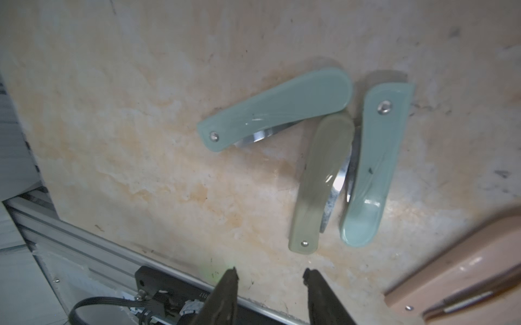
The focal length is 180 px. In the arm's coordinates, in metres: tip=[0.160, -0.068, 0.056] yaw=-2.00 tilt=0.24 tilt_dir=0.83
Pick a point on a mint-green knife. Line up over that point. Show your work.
Mint-green knife: pixel (317, 94)
Spot straight below the gripper: (281, 212)
Gap right in the picture ≈ 0.019 m
Gap up in the picture ≈ 0.081 m
Picture right, in the arm's axes = (cos(yaw), sin(yaw)) = (cos(-2.00), sin(-2.00)) = (-0.416, -0.909)
Picture up, in the arm's axes = (-sin(yaw), cos(yaw)) = (0.909, -0.416)
Move = gap right * picture right + gap up * picture up = 0.019 * (-0.416, -0.909) + 0.081 * (0.909, -0.416) = (0.066, -0.051) m
Goal = tip + move = (0.160, -0.068) + (0.066, -0.051) = (0.226, -0.119) m
Distance to move = sqrt(0.066^2 + (-0.051)^2) = 0.083 m
Lined up before the move (within 0.02 m)? 0.083 >= 0.02, so no
